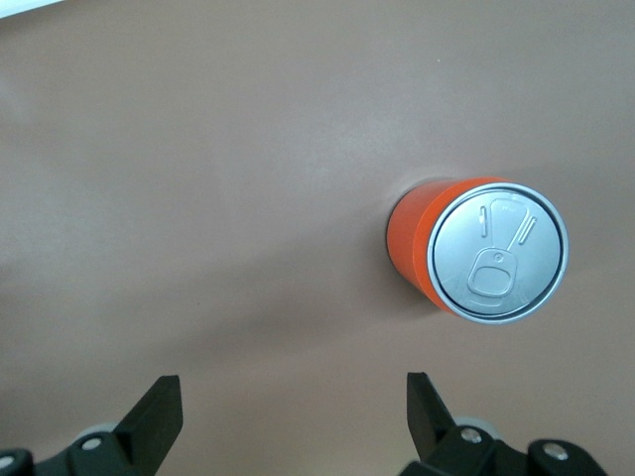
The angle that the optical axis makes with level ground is 82°.
